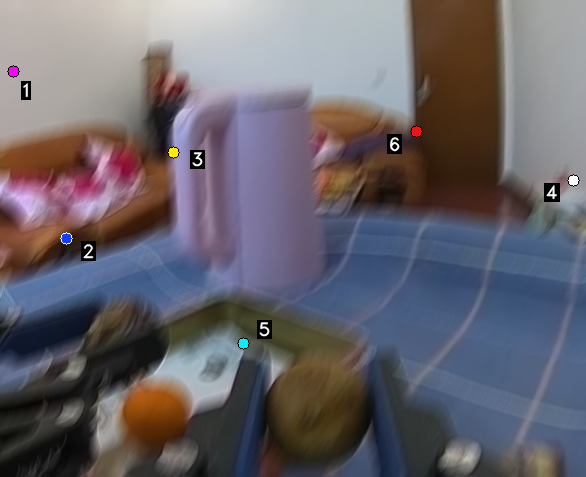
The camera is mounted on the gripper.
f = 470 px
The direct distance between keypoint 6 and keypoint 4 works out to 6.2 ft.
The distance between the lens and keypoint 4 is 8.5 ft.
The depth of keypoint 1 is 8.9 ft.
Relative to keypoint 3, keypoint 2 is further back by 5.2 ft.
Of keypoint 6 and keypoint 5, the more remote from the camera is keypoint 6.
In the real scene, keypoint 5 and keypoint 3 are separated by 0.6 ft, point to point.
